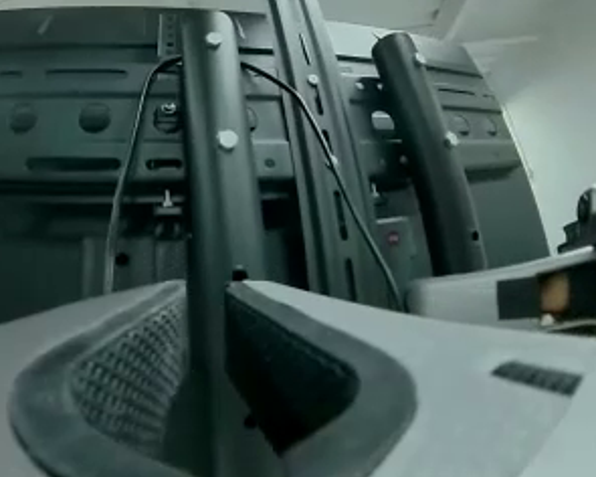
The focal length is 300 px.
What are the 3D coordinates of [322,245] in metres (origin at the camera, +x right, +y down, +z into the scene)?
(0.020, 0.006, 0.263)

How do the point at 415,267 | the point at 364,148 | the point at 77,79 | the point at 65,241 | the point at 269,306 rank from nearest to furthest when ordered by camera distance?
1. the point at 269,306
2. the point at 77,79
3. the point at 65,241
4. the point at 364,148
5. the point at 415,267

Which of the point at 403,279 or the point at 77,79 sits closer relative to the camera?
the point at 77,79

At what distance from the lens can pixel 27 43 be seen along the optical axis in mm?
232

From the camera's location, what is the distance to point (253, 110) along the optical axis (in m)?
0.260

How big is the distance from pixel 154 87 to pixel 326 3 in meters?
2.139

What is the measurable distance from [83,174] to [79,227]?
0.066 meters

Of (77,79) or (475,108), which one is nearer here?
(77,79)

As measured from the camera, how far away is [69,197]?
20.5 cm

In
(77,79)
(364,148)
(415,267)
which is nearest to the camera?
(77,79)

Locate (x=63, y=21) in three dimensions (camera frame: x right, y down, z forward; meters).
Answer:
(-0.306, -0.280, 0.258)

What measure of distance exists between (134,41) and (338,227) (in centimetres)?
32.8

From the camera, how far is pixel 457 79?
1.849ft

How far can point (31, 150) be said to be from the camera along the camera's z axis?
0.581 feet

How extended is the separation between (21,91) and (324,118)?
11.24 inches

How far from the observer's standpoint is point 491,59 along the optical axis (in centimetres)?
289.1

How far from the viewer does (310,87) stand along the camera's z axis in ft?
0.923

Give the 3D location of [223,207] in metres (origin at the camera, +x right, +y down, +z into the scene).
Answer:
(-0.046, -0.019, 0.190)

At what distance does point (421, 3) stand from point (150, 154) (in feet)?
8.820

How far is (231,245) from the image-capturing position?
18.8cm

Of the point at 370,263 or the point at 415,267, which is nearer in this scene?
the point at 370,263

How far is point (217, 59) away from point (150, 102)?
75 millimetres

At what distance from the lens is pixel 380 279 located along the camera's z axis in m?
0.283
